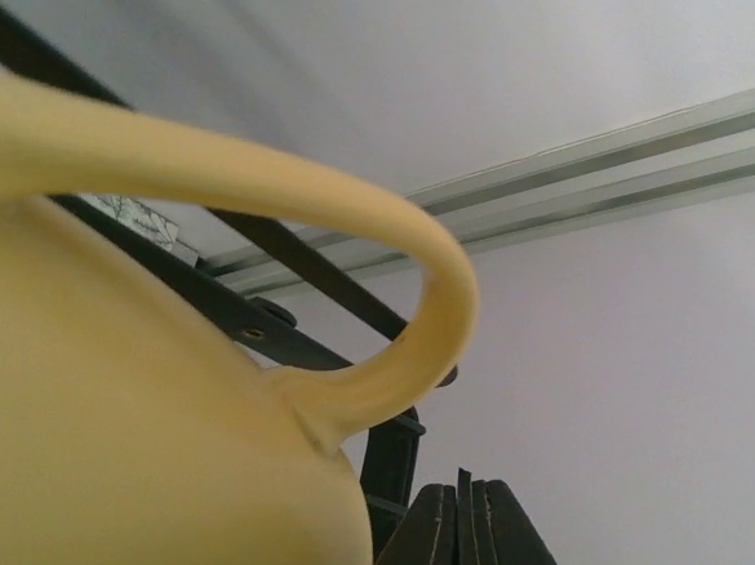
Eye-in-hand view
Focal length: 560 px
Treating the image as a 2D array with row 0 at the bottom, is the glossy yellow ceramic mug at pixel (134, 489) in a higher-numbered row than the handle at pixel (35, 141)? -> no
Would cropping away the left half of the photo leave the handle at pixel (35, 141) in it? -> no
If the gripper's lateral error is its position minus the glossy yellow ceramic mug at pixel (134, 489)'s, with leftward positive in the camera view, is that error positive or negative? -> negative
Suppose the gripper picks items starting from the bottom of the frame and working up. Which of the glossy yellow ceramic mug at pixel (134, 489) or the handle at pixel (35, 141) does it pick second? -> the handle
